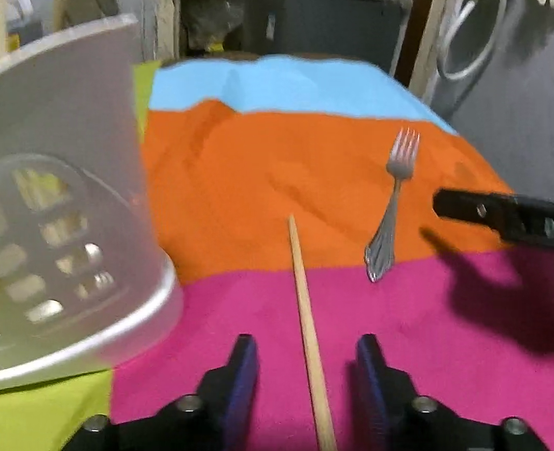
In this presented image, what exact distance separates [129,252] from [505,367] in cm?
18.9

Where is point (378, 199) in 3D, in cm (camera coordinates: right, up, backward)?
(7.4, 2.0, -22.5)

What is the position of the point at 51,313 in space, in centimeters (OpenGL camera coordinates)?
(-8.2, -2.8, -9.0)

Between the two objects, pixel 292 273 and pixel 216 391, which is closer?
pixel 216 391

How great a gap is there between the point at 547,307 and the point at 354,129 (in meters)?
0.23

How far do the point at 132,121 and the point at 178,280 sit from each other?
95 millimetres

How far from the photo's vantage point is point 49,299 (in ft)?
0.29

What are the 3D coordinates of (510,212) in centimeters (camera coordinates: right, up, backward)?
(10.6, 0.9, -11.7)

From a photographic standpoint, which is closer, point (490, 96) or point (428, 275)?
point (428, 275)

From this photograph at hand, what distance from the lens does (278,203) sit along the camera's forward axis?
20.8 centimetres

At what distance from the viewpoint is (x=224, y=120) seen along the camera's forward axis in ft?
0.90

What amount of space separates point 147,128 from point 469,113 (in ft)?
2.98

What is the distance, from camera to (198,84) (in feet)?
1.06

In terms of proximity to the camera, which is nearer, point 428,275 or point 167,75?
point 428,275

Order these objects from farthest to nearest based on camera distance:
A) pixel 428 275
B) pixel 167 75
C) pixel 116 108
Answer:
pixel 167 75
pixel 428 275
pixel 116 108

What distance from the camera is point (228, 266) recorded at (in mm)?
170

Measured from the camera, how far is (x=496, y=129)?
2.314ft

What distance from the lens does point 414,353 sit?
0.14 m

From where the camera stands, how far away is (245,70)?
36.3 cm

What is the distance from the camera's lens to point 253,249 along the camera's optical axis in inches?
7.06

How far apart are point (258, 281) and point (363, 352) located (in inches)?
2.86

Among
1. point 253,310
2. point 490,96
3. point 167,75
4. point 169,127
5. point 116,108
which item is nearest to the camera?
point 116,108

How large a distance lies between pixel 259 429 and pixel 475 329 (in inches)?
5.02
